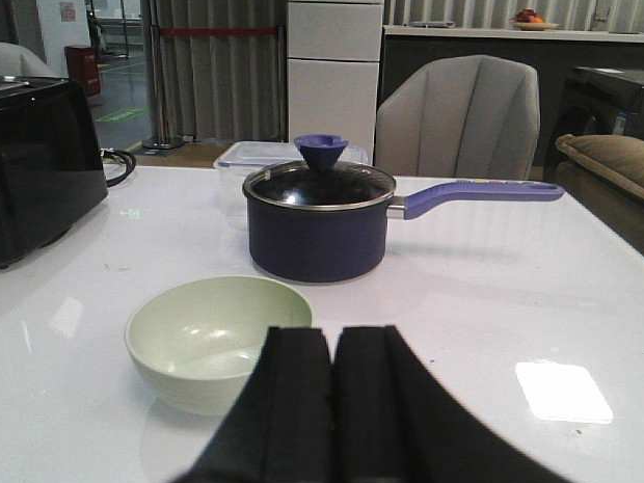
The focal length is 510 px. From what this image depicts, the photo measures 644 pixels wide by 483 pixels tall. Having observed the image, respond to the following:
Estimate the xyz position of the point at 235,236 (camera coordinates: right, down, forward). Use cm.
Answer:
(-11.4, -0.7, 67.0)

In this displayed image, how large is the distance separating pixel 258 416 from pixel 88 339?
427 mm

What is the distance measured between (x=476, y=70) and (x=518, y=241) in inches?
44.34

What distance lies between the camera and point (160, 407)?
381 millimetres

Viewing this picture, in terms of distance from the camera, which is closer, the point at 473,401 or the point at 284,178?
the point at 473,401

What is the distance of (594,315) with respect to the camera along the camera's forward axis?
0.514 meters

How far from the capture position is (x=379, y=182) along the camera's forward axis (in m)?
0.595

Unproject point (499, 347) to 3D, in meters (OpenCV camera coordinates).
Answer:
(0.157, 0.094, 0.458)

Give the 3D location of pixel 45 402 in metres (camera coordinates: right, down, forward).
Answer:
(-0.203, 0.118, 0.382)

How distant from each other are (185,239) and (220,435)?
1.972 ft

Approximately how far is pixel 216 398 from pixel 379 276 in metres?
0.277

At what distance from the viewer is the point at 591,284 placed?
57.4 centimetres

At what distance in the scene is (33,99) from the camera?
591mm

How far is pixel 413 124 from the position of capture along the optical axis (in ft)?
5.479

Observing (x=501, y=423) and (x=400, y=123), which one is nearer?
(x=501, y=423)

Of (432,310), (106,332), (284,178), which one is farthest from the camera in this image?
(284,178)

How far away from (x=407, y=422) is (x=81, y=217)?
72.5 centimetres

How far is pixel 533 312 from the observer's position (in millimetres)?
515

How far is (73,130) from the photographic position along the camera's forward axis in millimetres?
672

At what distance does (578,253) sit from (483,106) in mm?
1071

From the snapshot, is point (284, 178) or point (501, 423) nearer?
point (501, 423)

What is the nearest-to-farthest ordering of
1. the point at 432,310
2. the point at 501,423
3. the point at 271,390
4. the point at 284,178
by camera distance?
1. the point at 271,390
2. the point at 501,423
3. the point at 432,310
4. the point at 284,178

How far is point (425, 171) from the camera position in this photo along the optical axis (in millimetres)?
1710
